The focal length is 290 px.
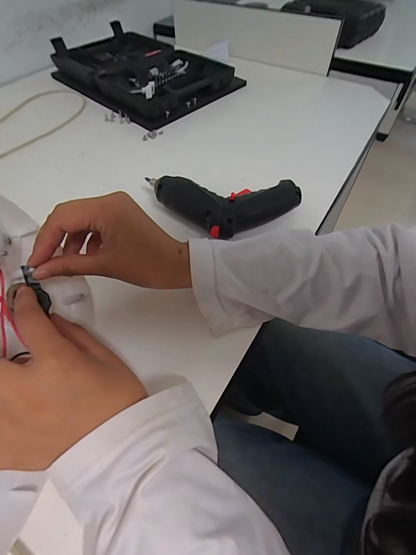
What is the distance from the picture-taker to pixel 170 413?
0.198 metres

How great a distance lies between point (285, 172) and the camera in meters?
0.784

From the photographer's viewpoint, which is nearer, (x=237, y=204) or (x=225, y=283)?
(x=225, y=283)

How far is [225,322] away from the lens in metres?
0.266

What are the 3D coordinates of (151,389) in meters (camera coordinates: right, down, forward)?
(-0.046, 0.090, 0.240)

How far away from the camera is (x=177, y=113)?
490 mm

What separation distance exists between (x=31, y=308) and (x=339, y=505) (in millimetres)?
390

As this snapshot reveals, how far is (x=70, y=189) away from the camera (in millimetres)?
402

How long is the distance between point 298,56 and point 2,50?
0.613 meters

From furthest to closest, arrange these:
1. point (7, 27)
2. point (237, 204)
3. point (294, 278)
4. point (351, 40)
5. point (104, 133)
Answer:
point (351, 40)
point (7, 27)
point (104, 133)
point (237, 204)
point (294, 278)

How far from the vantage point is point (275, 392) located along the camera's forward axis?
1.704ft

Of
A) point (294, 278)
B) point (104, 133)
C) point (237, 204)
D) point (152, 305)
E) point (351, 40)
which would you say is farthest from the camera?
point (351, 40)

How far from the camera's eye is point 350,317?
26.8cm

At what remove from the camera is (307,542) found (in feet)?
1.041

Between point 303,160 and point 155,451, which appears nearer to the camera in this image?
point 155,451

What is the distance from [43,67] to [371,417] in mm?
913

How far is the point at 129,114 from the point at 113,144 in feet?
0.264

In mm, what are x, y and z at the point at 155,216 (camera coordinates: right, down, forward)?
(-67, -79, 369)

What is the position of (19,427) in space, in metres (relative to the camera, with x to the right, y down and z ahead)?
(-0.103, 0.082, 0.164)

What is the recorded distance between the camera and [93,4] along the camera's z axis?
0.663 meters

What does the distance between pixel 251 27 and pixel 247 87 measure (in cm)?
13.2

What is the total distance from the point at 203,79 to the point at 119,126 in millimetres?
171

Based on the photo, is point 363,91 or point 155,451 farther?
point 363,91
